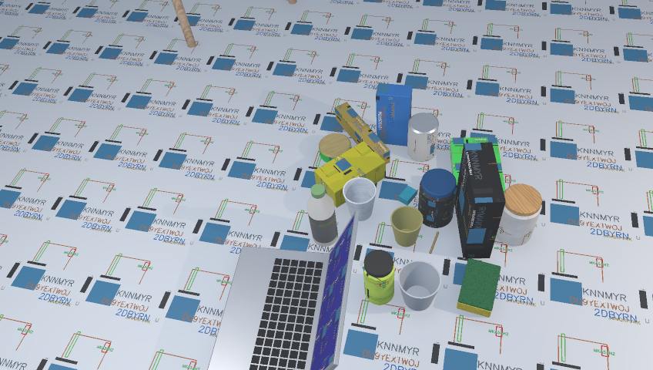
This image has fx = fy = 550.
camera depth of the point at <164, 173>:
4.8 ft
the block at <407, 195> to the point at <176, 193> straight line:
1.9 ft
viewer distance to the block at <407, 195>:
4.4 ft
